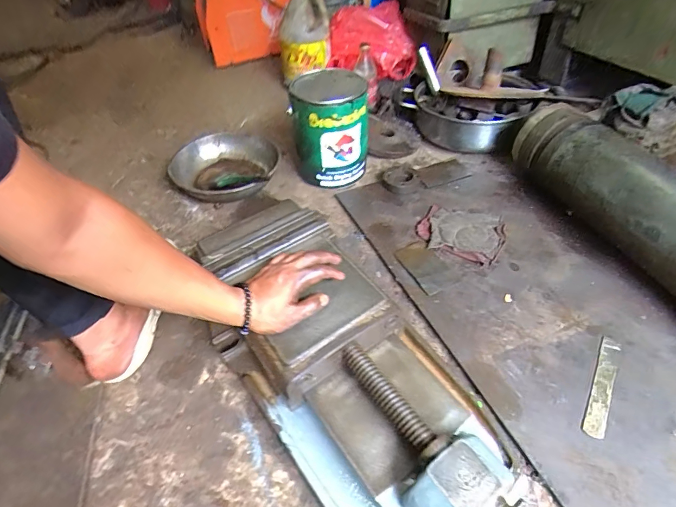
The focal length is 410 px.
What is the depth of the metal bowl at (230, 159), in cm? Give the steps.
Opposite edges: (167, 166), (277, 166)
True size ≈ 26.5 cm
Apparent size = 277 − 167 = 110 px
Depth = focal length × true size / apparent size = 410 × 26.5 / 110 = 98.8 cm
